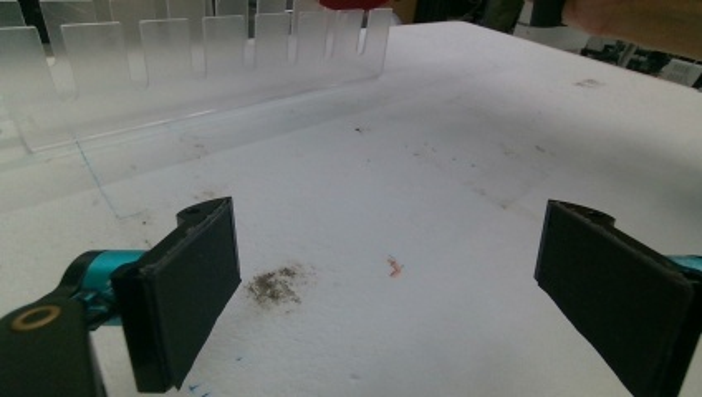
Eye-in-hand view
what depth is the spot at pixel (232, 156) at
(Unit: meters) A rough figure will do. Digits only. 0.23
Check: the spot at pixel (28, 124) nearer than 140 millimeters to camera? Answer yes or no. no
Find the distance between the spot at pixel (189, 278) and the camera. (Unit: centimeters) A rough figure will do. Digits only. 7
